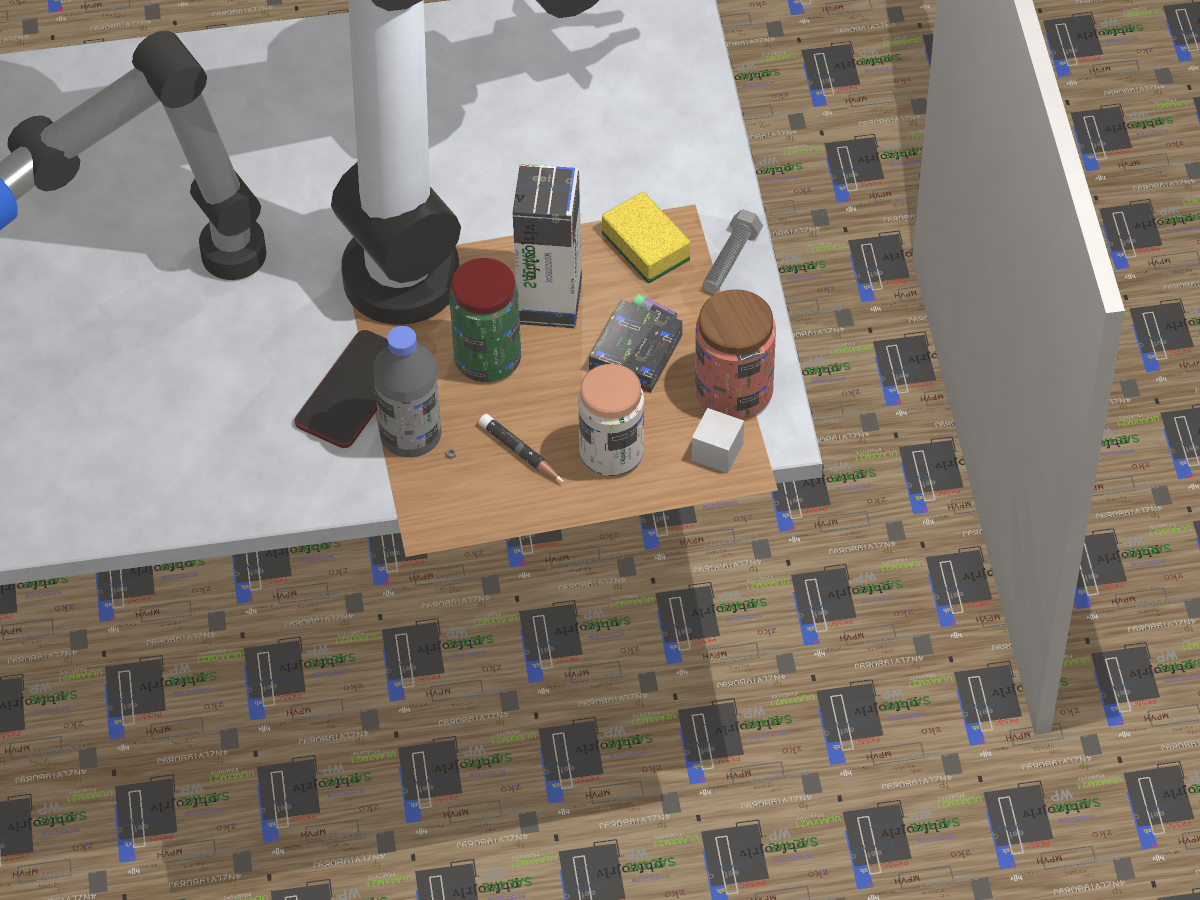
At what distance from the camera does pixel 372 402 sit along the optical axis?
3903 millimetres

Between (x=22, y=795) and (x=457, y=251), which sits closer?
(x=457, y=251)

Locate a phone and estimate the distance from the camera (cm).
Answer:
(344, 394), 391.0 cm

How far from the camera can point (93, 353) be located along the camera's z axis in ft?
12.983

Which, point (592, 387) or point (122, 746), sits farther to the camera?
point (122, 746)

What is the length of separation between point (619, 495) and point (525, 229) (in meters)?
0.302

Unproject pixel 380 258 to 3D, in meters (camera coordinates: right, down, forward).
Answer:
(-0.237, -0.207, 3.875)

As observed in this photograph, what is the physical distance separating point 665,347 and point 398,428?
313 millimetres

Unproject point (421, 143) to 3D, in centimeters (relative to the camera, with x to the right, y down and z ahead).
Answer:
(-18.9, -32.4, 379.2)

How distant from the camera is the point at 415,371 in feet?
12.360

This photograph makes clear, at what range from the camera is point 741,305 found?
3.819 meters

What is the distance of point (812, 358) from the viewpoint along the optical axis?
472.6 cm

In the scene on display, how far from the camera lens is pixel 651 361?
3906mm

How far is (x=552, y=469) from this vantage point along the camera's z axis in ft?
12.617

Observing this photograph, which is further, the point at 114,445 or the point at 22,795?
the point at 22,795

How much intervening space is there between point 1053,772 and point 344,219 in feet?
3.744

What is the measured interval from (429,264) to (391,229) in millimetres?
83

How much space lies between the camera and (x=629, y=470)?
3847mm
